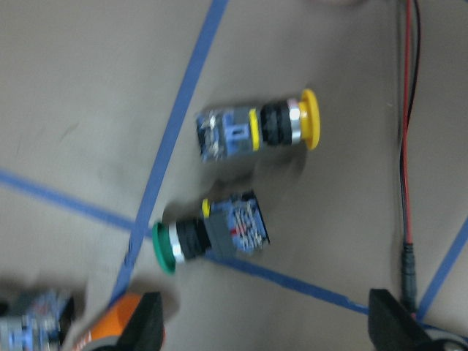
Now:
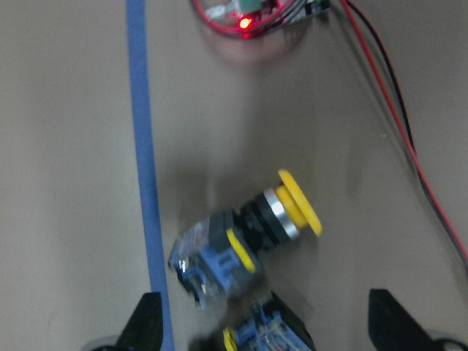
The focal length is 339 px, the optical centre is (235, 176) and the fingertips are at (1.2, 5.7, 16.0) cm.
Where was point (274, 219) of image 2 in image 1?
[288, 121]
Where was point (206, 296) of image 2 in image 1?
[210, 155]
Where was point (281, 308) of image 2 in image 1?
[256, 200]
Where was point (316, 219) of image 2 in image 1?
[318, 136]
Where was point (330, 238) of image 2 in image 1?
[314, 168]
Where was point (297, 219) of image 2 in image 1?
[305, 129]
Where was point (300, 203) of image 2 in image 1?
[313, 116]
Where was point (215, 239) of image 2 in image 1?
[237, 113]
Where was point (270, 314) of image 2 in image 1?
[247, 198]
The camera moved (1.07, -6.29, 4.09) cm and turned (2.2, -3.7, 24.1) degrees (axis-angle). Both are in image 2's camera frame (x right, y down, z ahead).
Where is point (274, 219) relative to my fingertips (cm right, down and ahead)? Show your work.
Match in image 1: (288, 121)
Lens distortion: small
With the camera's turn undone = (288, 121) rotated by (-2.2, 3.7, -24.1) degrees = (285, 112)
Shift in y = 112 - 219 = -107 px
Pixels from centre = 112 - 176 = -64 px
Depth = (focal length × move down - pixels from centre × move ahead) / shift = (339 × (-6.29) - (-64) × 4.09) / (-107) = (-2132.31 - (-261.76)) / (-107) = -1870.55 / (-107) = 17.5 cm
Right of the camera = (x - centre x) × depth / focal length = (274 - 235) × 17.5 / 339 = 2.0 cm
Down from the camera = (y - centre y) × depth / focal length = (219 - 176) × 17.5 / 339 = 2.2 cm
From the fingertips = (right, down, depth) - fingertips = (2.0, 2.2, 17.5) - (1.2, 5.7, 16.0) = (0.8, -3.5, 1.5) cm
Between the fingers? no
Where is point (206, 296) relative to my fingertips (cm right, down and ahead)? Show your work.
Match in image 1: (210, 155)
Lens distortion: small
With the camera's turn undone = (210, 155) rotated by (-2.2, 3.7, -24.1) degrees = (228, 175)
Shift in y = 175 - 296 = -121 px
Pixels from centre = 175 - 176 = -1 px
Depth = (focal length × move down - pixels from centre × move ahead) / shift = (339 × (-6.29) - (-1) × 4.09) / (-121) = (-2132.31 - (-4.09)) / (-121) = -2128.22 / (-121) = 17.6 cm
Right of the camera = (x - centre x) × depth / focal length = (206 - 235) × 17.6 / 339 = -1.5 cm
Down from the camera = (y - centre y) × depth / focal length = (296 - 176) × 17.6 / 339 = 6.2 cm
From the fingertips = (right, down, depth) - fingertips = (-1.5, 6.2, 17.6) - (1.2, 5.7, 16.0) = (-2.7, 0.5, 1.6) cm
Between the fingers? maybe
